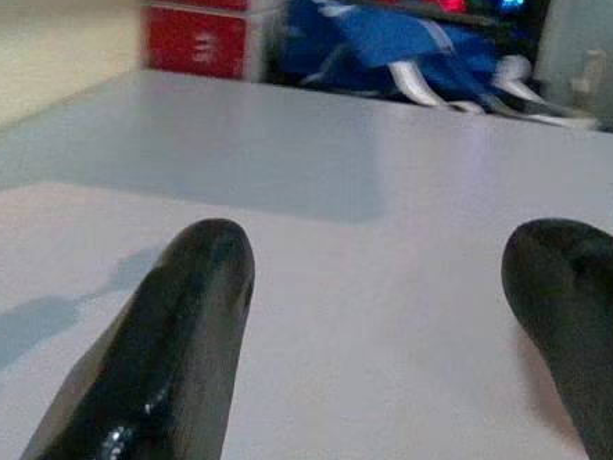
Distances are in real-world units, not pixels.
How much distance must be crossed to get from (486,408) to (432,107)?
24.37 inches

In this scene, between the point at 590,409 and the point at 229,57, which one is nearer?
the point at 590,409

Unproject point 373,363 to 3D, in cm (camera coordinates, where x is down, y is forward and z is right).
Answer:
(6.0, 25.2, 3.0)

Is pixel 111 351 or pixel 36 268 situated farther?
pixel 36 268

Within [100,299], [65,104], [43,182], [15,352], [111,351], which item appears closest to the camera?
[111,351]

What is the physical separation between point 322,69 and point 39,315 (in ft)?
2.26

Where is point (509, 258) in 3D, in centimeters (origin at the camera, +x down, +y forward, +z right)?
(0.5, 10.1, 3.7)

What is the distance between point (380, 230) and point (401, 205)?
5.5 cm

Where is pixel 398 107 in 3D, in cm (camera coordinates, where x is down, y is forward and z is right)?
(-17.1, 76.6, 12.8)

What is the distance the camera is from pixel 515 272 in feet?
0.33

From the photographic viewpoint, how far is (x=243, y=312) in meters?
0.10

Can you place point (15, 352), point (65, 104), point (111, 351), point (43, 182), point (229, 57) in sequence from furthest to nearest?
point (229, 57), point (65, 104), point (43, 182), point (15, 352), point (111, 351)

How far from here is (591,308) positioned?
74 millimetres

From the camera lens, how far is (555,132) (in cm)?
75.2

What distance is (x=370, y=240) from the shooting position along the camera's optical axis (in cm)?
36.7

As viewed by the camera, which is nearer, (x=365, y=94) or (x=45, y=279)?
(x=45, y=279)

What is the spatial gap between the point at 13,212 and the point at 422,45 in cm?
67.8

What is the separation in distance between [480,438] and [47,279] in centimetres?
21.6

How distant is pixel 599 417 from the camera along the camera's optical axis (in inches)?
2.93

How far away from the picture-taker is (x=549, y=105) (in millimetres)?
893

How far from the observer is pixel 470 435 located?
219 mm

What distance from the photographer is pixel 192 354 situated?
0.07 meters

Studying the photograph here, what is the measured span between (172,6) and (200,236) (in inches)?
30.64
